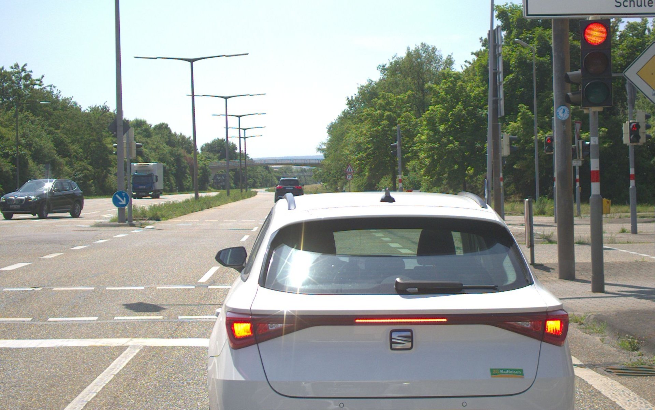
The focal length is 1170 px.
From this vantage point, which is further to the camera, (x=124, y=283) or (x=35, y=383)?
(x=124, y=283)

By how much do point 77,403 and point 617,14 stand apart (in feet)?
37.4

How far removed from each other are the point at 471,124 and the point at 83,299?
51.8 metres

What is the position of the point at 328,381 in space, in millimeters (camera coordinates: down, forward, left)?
(731, 4769, -14)

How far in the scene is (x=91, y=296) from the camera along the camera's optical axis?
15333mm

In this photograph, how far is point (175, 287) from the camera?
16.7 m

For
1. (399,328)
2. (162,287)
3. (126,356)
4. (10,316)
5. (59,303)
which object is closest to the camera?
(399,328)

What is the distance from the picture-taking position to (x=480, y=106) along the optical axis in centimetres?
6402

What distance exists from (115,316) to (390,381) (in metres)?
8.80

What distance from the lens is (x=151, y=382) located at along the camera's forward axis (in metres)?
8.90

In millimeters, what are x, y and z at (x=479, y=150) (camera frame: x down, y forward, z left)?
(-2717, 63787, -8439)

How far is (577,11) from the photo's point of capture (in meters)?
16.8

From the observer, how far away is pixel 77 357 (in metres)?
9.98

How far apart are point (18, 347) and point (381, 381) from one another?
6.70 metres

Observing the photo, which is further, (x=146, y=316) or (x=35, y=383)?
(x=146, y=316)

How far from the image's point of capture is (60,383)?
8772mm

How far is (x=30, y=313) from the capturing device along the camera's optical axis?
1335 centimetres

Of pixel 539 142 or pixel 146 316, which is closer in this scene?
pixel 146 316

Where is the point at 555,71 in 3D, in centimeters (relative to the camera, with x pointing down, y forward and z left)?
(-660, 6040, -1187)

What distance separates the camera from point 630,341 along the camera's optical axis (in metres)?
10.2

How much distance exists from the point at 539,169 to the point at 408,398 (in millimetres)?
56433

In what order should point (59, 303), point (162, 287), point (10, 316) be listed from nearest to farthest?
1. point (10, 316)
2. point (59, 303)
3. point (162, 287)

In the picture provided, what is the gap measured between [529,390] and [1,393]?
4806 mm
